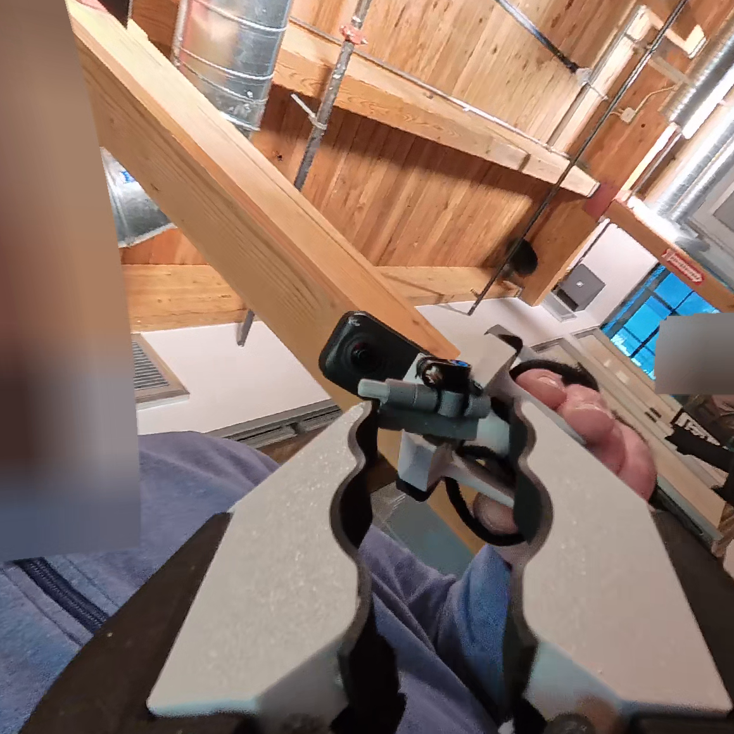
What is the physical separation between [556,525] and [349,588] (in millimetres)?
37

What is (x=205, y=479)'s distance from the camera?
37.6 cm

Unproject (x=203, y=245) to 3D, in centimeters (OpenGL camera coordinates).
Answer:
(-31.4, 22.3, -114.2)

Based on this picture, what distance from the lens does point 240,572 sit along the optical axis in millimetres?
79

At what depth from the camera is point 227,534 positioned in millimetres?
87

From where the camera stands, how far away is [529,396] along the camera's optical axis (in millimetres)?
180

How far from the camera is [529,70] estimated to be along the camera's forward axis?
3.837m

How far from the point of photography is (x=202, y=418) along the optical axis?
8.024 ft

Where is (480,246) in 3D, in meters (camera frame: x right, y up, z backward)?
(1.139, 1.103, -5.100)

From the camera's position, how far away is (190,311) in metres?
2.877

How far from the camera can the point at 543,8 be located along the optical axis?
352.1 cm

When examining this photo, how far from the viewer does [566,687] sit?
0.191ft

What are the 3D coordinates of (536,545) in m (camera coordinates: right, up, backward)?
(0.031, -0.034, -0.087)
